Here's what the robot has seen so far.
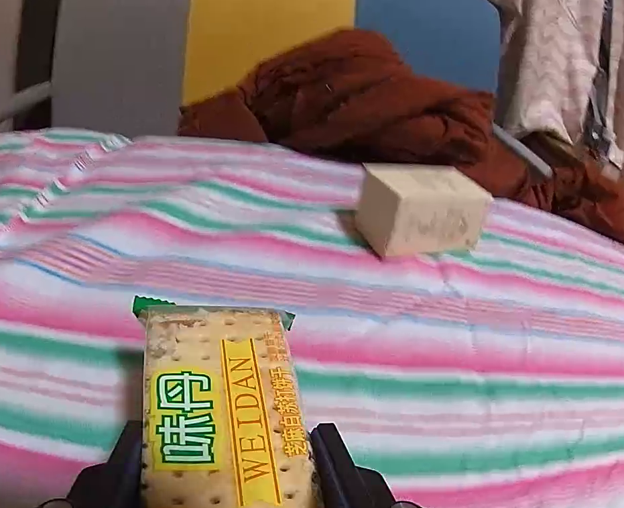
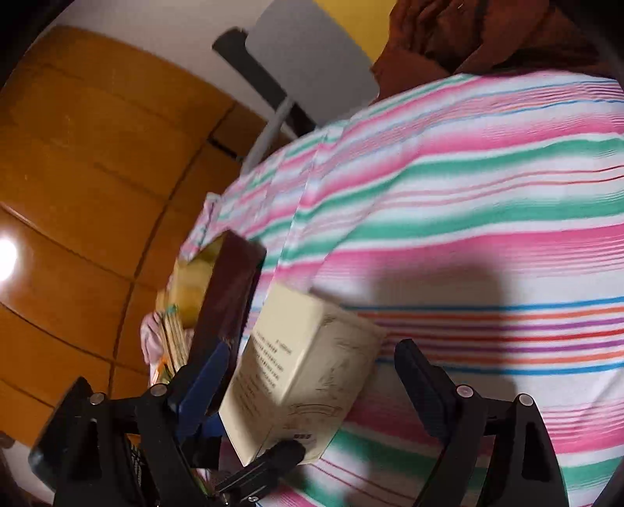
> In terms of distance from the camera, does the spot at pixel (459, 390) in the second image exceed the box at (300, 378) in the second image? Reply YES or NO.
NO
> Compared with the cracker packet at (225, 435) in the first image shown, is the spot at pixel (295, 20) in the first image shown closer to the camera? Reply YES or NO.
NO
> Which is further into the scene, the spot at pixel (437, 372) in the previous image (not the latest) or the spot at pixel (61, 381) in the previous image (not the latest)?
The spot at pixel (437, 372) in the previous image (not the latest) sits farther back.
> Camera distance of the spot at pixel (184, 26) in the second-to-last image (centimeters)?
Close to 83.7 centimetres.
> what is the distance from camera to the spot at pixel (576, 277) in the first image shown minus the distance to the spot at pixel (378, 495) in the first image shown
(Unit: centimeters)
26.7 centimetres farther.
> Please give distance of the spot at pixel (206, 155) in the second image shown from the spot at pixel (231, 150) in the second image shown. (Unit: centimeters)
Looks like 14.8 centimetres.
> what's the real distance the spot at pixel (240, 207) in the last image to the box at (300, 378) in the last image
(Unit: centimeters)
Roughly 36.9 centimetres in a straight line.
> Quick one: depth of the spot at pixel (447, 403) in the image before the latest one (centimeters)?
The depth is 19.0 centimetres.
